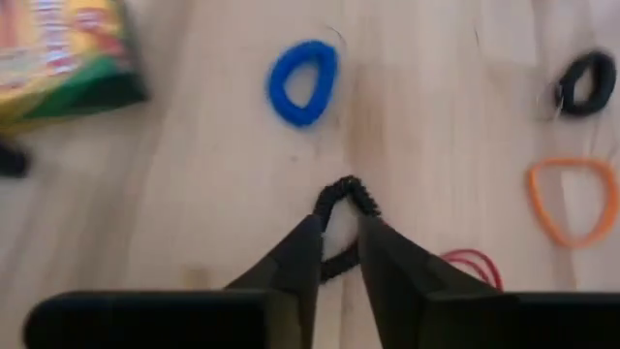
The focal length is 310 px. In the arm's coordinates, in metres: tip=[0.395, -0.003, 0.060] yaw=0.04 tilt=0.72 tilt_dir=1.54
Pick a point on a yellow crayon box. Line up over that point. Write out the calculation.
Yellow crayon box: at (70, 76)
Where the gripper would land: (325, 254)
Error right in the picture ≈ -0.127 m
Error up in the picture ≈ 0.080 m
Picture right, in the arm's axes = (cos(yaw), sin(yaw)) = (cos(0.04), sin(0.04)) = (0.999, 0.040)
Picture up, in the arm's axes = (-sin(yaw), cos(yaw)) = (-0.040, 0.999)
Move = error right × picture right + error up × picture up = -0.127 × (0.999, 0.040) + 0.080 × (-0.040, 0.999) = (-0.130, 0.075) m
Target = tip + move = (0.395, -0.003) + (-0.130, 0.075) = (0.265, 0.072) m
Distance to move = √((-0.130)² + 0.075²) = 0.150 m
Lined up already (within 0.02 m)? 0.150 ≥ 0.02, so no
